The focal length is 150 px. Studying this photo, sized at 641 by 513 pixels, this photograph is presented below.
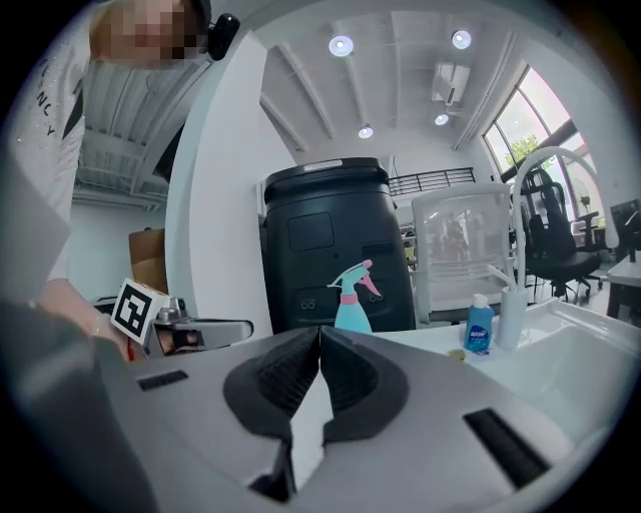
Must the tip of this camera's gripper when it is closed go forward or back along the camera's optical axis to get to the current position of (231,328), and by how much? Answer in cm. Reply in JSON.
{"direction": "forward", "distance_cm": 5.5}

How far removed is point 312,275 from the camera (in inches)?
20.05

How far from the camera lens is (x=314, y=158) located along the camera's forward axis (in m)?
5.392

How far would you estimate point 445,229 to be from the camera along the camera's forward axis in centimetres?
50.1

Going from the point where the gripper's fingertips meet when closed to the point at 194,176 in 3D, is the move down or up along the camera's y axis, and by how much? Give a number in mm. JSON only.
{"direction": "up", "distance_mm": 243}

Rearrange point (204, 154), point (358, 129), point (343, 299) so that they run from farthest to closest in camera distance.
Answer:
point (358, 129) > point (204, 154) > point (343, 299)

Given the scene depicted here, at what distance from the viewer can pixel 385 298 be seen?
483mm

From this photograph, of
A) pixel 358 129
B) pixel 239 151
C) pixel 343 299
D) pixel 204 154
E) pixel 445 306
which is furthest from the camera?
pixel 358 129

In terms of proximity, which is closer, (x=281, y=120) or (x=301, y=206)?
(x=301, y=206)

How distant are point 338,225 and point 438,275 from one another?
18.91 inches

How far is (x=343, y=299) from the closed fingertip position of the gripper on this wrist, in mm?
172

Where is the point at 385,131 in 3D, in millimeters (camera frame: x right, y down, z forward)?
(2373, -4466, 4354)

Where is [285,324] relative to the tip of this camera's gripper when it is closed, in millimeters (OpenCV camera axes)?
(-118, 204, 415)

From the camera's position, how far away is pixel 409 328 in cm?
49.2

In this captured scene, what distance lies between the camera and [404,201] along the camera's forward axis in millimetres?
5010

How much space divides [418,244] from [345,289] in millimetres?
501

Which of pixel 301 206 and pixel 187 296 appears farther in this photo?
pixel 301 206

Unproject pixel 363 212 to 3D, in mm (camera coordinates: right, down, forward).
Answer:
(151, -145, 506)

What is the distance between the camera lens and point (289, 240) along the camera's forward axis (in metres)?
0.531

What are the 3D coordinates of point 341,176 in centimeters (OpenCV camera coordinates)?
(7.4, -27.2, 49.3)

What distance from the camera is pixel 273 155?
2.203 m

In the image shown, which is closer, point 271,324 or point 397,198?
point 271,324

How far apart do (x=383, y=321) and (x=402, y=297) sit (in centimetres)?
10.9

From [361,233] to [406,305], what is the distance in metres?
0.309

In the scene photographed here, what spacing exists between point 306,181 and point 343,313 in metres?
0.450

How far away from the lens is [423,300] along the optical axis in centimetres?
55.3

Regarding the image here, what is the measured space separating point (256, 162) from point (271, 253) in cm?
36.6
